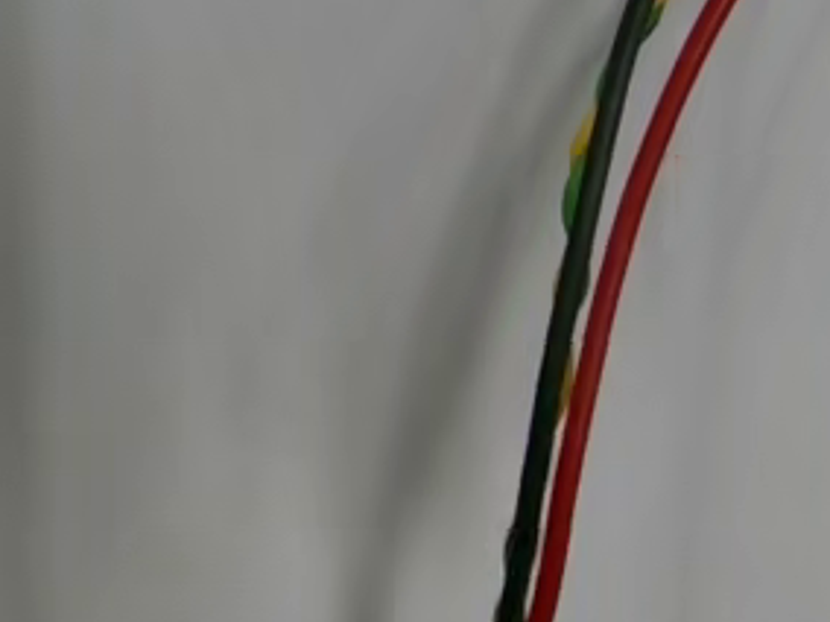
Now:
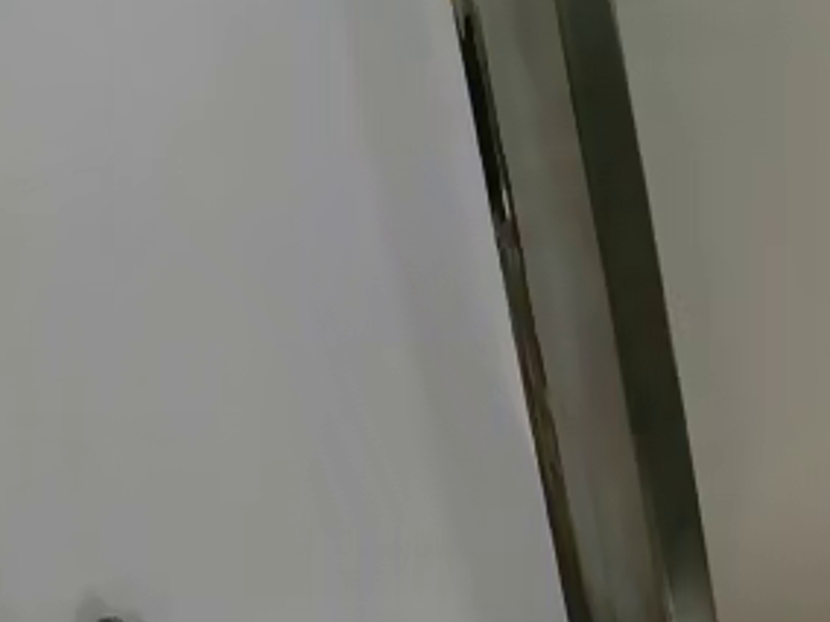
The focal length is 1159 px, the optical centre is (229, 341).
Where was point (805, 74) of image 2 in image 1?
out of view
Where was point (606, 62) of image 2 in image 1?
out of view
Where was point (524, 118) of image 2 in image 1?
out of view
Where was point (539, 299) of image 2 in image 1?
out of view
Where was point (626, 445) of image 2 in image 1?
out of view
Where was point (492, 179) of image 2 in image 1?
out of view
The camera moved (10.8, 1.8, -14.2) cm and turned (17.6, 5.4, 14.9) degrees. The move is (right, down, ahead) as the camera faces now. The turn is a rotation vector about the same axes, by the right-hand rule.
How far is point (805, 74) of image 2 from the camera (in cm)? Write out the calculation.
In image 1: out of view, so can't triangulate
Estimated depth ~ 26.9 cm
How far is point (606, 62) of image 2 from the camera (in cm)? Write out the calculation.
In image 1: out of view, so can't triangulate
Estimated depth ~ 23.4 cm
